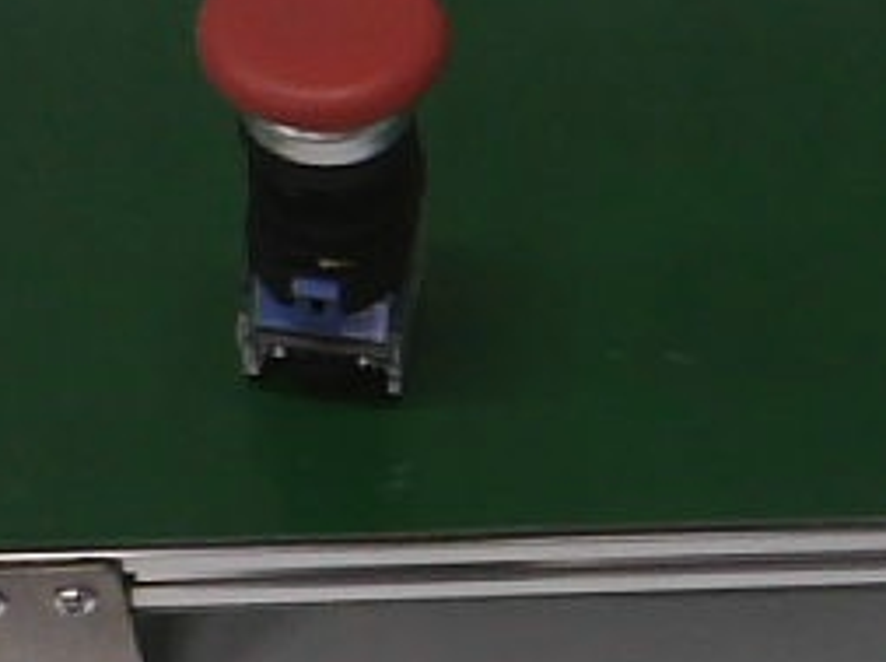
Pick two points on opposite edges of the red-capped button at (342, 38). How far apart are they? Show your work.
True size ≈ 3.9 cm
Edge pixels: (197, 38), (446, 38)
Size in the image = 446 - 197 = 249 px
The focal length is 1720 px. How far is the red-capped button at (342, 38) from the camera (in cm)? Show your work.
Distance = focal length · true size / size in the image = 1720 · 3.9 / 249 = 26.9 cm
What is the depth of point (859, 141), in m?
0.364
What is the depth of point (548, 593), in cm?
32.3
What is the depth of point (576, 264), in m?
0.345
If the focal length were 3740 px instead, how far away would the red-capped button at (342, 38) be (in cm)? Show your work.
Distance = focal length · true size / size in the image = 3740 · 3.9 / 249 = 58.6 cm
